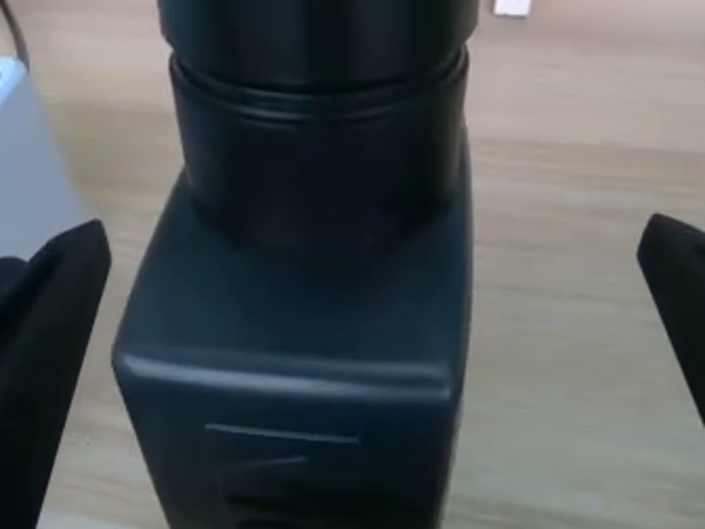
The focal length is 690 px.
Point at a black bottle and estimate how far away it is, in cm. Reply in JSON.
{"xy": [292, 345], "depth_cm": 6.2}
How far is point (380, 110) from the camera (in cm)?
6.0
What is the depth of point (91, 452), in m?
0.183
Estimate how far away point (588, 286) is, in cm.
21.7
